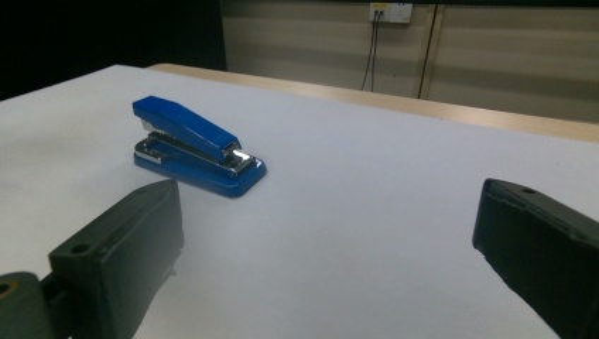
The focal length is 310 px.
How about the blue stapler, does it exceed 130 millimeters across?
[A] Yes [B] No
=> B
